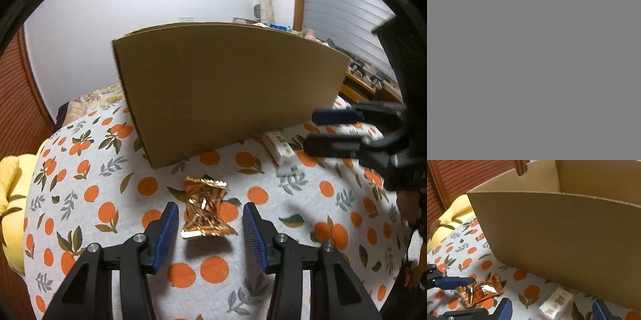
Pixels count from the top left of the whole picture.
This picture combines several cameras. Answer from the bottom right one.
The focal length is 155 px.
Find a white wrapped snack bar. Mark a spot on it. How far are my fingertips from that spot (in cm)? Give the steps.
Where the fingertips would meet: at (553, 303), depth ≈ 12.9 cm
White wrapped snack bar: at (556, 306), depth ≈ 16.0 cm
Forward = object depth - fingertip depth = 16.0 - 12.9 = 3.1 cm
Right of the fingertips ≈ 0.4 cm
Down from the fingertips ≈ 1.2 cm
Distance = √(forward² + right² + down²) = √(3.1² + 0.4² + 1.2²) = 3.3 cm
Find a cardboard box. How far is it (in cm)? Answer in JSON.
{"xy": [606, 250], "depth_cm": 11.7}
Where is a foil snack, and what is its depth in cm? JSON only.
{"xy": [481, 292], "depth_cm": 19.1}
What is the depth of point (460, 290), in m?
0.18
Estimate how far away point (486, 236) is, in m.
0.20
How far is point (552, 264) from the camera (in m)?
0.17
